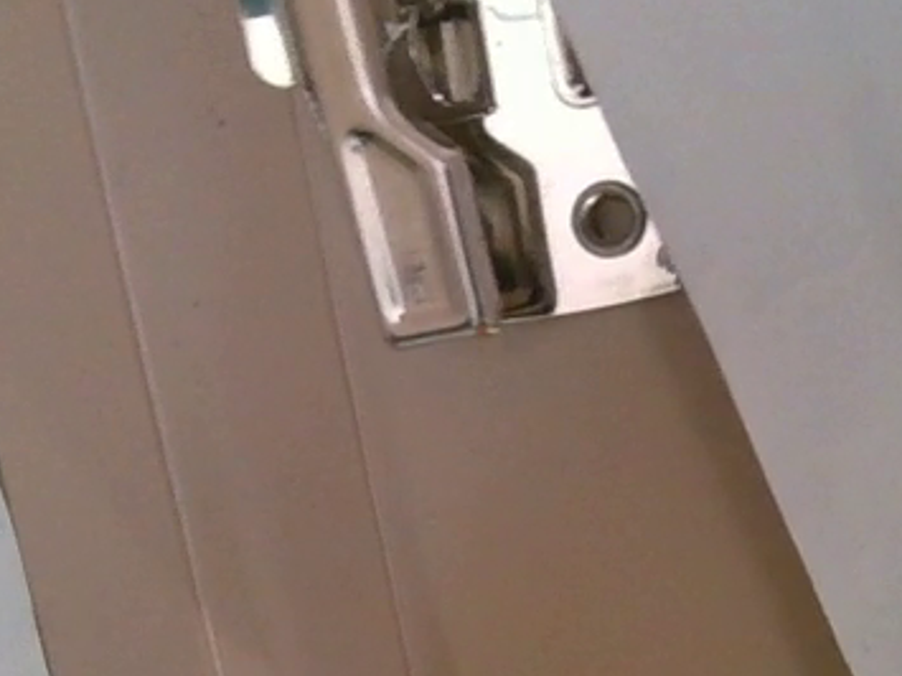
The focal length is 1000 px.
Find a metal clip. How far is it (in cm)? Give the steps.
Location: (402, 1)
Opposite edges: (326, 131), (561, 27)
Apparent size = sqrt((561 - 326)^2 + (131 - 27)^2) = 257 px
Real size ≈ 2.0 cm
Distance = focal length * real size / apparent size = 1000 * 2.0 / 257 = 7.8 cm
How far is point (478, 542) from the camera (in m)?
0.088
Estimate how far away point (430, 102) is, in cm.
7.9
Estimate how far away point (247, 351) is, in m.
0.090
